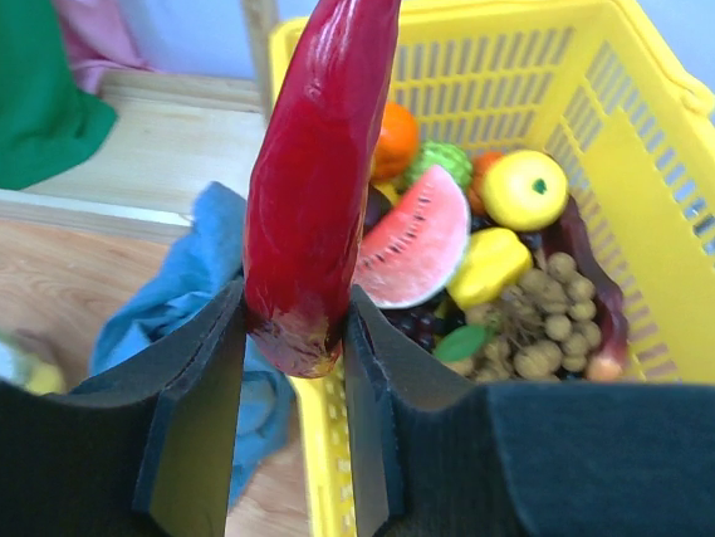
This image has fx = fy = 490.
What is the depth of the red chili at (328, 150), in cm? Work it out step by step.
True size: about 2.0 cm
Edges: (264, 139), (371, 158)
Size in pixels = sqrt((371 - 264)^2 + (158 - 139)^2) = 109 px
Depth = focal length * true size / size in pixels = 490 * 2.0 / 109 = 9.0 cm
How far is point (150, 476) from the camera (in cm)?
6.2
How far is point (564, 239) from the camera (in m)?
0.484
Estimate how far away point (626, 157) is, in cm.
42.5
